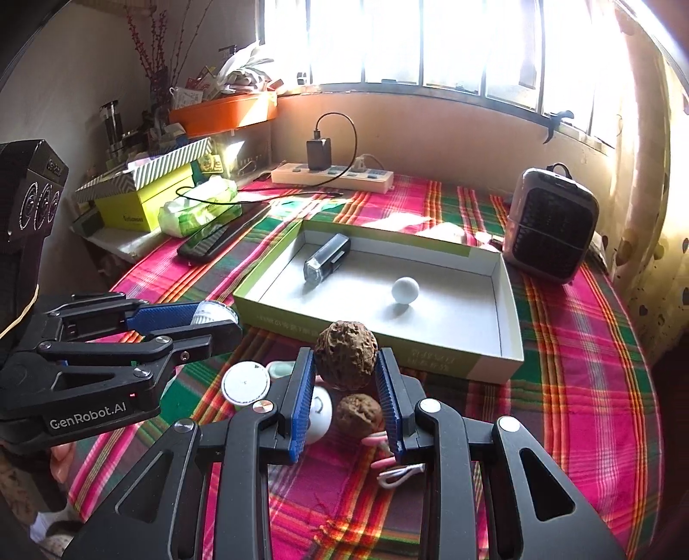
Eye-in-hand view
the walnut at <345, 349> grasp width (centimetres) = 2.6
